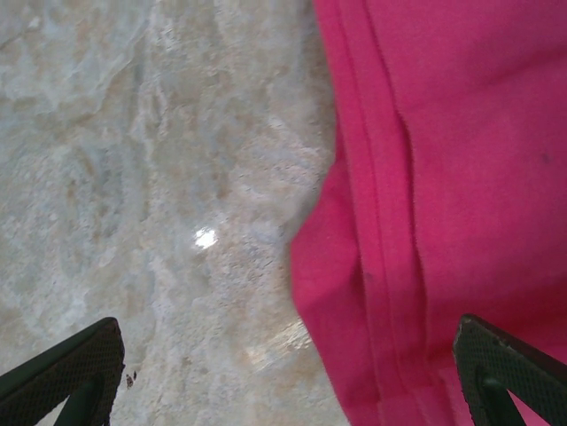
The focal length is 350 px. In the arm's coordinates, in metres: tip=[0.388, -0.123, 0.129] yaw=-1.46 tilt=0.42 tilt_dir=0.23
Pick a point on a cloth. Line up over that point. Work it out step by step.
Cloth: at (436, 224)
Going straight down, the gripper lands at: (297, 263)
Error right in the image ≈ 0.073 m
Error up in the image ≈ 0.023 m
Image right, in the arm's axes = (cos(yaw), sin(yaw)) = (cos(-1.46), sin(-1.46)) = (0.111, -0.994)
Image up, in the arm's axes = (-sin(yaw), cos(yaw)) = (0.994, 0.111)
Move = error right × image right + error up × image up = 0.073 × (0.111, -0.994) + 0.023 × (0.994, 0.111) = (0.031, -0.070) m
New position = tip + move = (0.388, -0.123) + (0.031, -0.070) = (0.419, -0.193) m
Length of the move = √(0.031² + (-0.070)²) = 0.077 m
Lined up to begin with (within 0.02 m)? 0.077 ≥ 0.02, so no
